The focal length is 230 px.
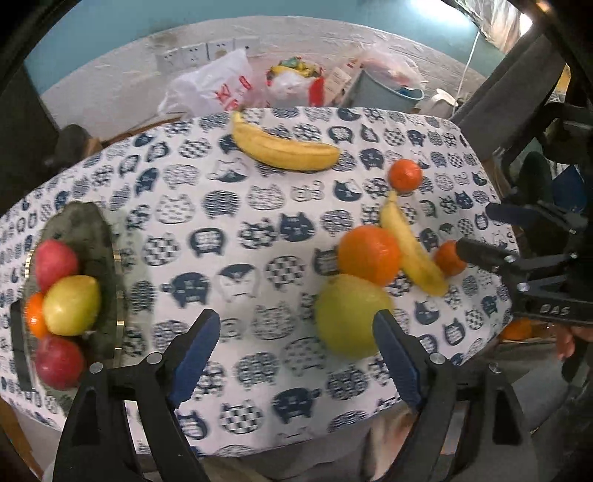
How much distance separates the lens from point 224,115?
10.30 inches

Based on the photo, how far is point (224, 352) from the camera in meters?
0.187

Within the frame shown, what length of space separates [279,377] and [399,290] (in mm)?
165

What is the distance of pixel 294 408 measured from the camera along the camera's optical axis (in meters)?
0.174

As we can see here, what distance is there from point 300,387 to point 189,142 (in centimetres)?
30.8

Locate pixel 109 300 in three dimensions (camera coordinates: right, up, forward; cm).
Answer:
(-20.8, -5.7, 18.8)

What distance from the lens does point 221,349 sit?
0.615 ft

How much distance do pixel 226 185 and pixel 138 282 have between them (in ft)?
0.471

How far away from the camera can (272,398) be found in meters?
0.178

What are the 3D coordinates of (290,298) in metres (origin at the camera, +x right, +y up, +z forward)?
(-0.004, -0.048, 0.224)

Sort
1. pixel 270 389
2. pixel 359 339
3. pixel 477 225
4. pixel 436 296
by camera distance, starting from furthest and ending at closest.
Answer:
pixel 477 225, pixel 436 296, pixel 270 389, pixel 359 339

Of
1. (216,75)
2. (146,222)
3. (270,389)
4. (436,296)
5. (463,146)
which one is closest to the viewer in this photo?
(270,389)

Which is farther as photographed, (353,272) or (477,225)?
(477,225)

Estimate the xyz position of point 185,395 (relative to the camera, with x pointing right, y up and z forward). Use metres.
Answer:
(-0.043, -0.056, 0.068)

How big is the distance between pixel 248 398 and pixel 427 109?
1133mm

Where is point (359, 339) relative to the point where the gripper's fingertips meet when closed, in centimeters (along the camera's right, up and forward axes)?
(4.9, -3.2, 2.8)

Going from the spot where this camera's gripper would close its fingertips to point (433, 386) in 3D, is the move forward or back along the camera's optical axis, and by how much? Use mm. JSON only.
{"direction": "back", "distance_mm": 74}

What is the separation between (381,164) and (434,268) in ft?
0.547

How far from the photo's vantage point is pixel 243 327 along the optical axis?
0.662 feet

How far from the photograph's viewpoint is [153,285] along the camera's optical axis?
186mm

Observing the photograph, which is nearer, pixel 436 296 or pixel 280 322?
pixel 280 322

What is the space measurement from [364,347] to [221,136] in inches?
11.35

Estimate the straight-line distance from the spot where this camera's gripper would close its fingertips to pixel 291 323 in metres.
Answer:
0.092

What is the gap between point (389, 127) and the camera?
31.5 centimetres

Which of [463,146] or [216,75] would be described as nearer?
[463,146]

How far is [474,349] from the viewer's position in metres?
0.205

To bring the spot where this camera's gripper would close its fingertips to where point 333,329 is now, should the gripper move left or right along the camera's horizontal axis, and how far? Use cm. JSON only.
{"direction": "right", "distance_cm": 3.0}
